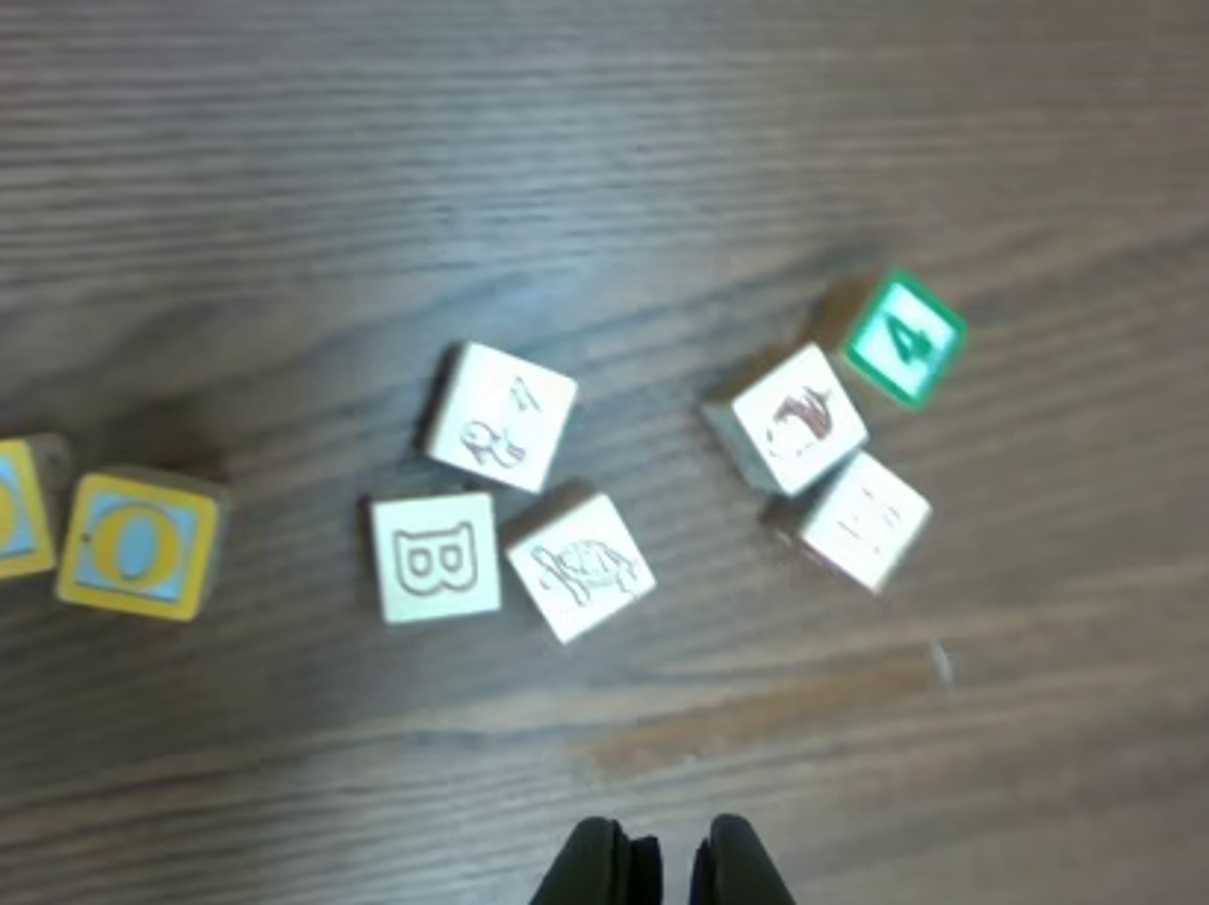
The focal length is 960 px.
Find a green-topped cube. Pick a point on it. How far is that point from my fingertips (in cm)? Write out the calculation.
Where the fingertips would meet: at (630, 872), depth ≈ 9.5 cm
Green-topped cube: at (909, 328), depth ≈ 26.4 cm
Forward = object depth - fingertip depth = 26.4 - 9.5 = 16.9 cm
Right of the fingertips ≈ 7.5 cm
Down from the fingertips ≈ -9.0 cm
Total distance = sqrt(forward^2 + right^2 + down^2) = sqrt(16.9^2 + 7.5^2 + (-9.0)^2) = 20.6 cm
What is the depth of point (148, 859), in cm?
26.0
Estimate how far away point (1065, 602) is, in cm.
33.0
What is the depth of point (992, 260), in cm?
30.4
